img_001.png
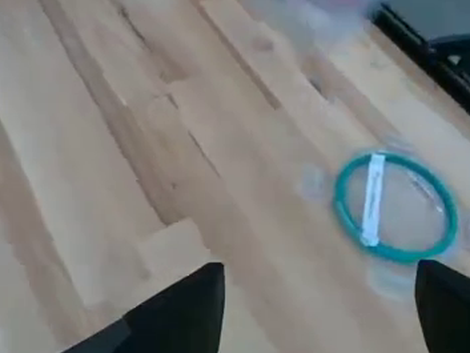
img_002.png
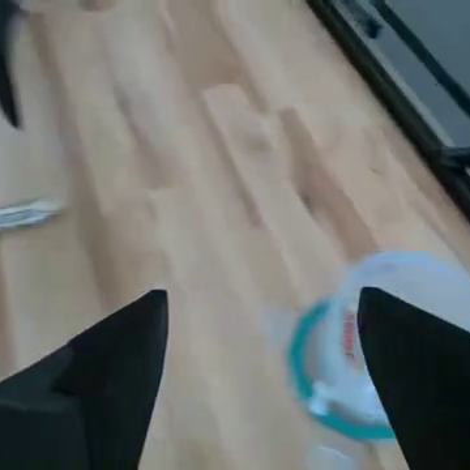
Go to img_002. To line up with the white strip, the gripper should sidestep left.
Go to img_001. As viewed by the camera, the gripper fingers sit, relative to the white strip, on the left.
